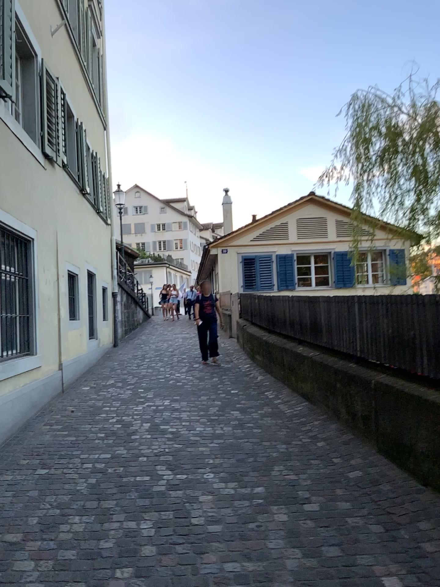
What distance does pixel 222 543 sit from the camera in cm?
271

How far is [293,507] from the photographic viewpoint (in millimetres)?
3150

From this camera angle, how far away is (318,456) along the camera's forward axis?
13.4 ft

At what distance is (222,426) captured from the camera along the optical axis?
4973 mm

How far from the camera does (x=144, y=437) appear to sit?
456 centimetres

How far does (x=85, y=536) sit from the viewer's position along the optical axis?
9.14 ft

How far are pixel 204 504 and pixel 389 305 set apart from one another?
2.09m

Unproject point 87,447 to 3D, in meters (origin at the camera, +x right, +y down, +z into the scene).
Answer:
(-1.15, 1.40, 4.27)

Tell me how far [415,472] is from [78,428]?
3088 millimetres

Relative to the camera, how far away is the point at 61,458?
3.99m

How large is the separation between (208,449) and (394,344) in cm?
182

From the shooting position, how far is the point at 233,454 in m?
4.15

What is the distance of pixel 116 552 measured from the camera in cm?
263

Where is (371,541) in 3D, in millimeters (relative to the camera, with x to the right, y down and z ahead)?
(850, 1418, 2725)

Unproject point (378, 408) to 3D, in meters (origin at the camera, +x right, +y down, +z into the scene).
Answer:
(1.31, 1.00, 4.03)
